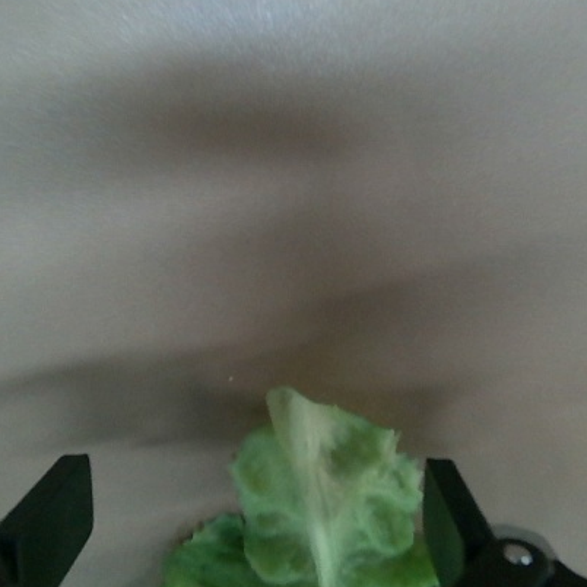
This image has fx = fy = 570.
To point the jaws dead-on at the lettuce leaf at (321, 542), how much should they move horizontally and vertically in the tool frame?
a: right 17 millimeters / up 28 millimeters b: right 17 millimeters / down 28 millimeters
b
